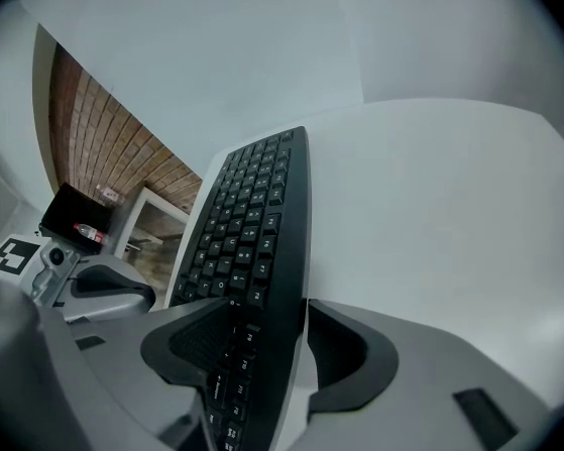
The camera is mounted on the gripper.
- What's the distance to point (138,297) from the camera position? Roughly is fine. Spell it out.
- nine centimetres
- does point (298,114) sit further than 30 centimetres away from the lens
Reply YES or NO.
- NO
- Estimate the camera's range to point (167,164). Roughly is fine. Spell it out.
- fifty-six centimetres
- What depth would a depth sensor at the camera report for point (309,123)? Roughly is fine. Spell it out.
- twenty-one centimetres
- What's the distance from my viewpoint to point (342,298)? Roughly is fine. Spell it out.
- eleven centimetres
